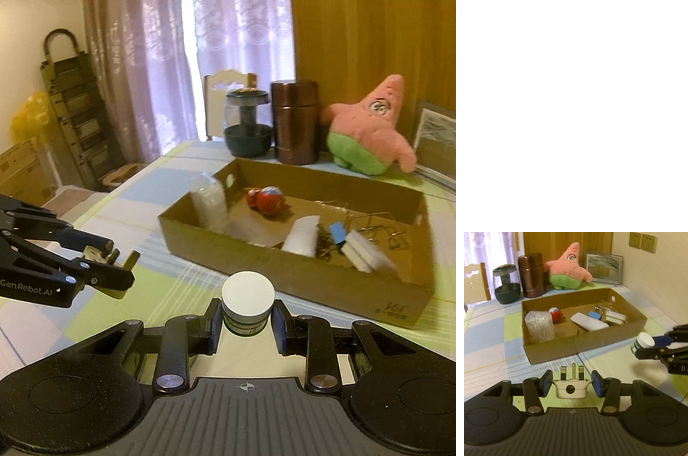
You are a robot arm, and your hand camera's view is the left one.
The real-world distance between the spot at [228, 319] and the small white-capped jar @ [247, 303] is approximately 1.5 cm.
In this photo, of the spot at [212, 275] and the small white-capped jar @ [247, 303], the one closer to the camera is the small white-capped jar @ [247, 303].
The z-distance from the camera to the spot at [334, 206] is 41.5 cm.
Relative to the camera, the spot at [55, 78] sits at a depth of 146.1 cm.
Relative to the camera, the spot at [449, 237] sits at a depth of 31.5 cm.
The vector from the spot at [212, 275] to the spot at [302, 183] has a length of 22.1 cm.
